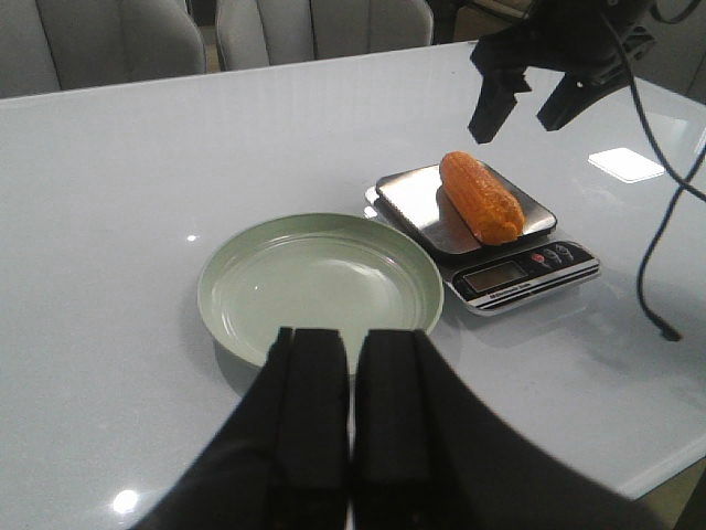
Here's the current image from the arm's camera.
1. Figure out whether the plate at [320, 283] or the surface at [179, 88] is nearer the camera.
plate at [320, 283]
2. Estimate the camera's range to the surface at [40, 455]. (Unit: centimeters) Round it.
34
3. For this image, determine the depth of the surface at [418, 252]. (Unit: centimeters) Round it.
48
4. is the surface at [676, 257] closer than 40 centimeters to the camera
no
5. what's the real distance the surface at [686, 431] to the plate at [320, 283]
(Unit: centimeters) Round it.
29
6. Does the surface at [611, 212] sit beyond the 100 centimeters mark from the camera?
no
